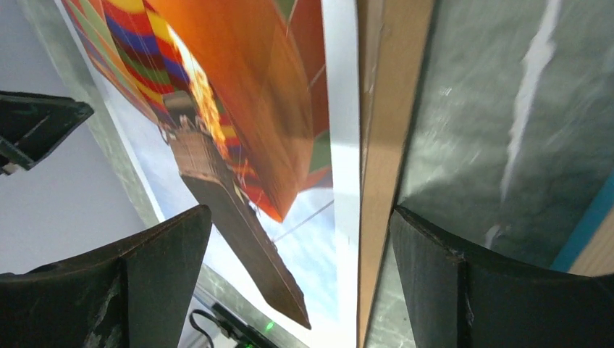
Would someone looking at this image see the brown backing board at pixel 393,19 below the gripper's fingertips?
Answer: no
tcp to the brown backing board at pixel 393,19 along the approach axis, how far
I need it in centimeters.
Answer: 2.5
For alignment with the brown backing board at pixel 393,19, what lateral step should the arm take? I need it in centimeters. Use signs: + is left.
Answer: -3.3
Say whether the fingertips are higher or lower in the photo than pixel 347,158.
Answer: lower
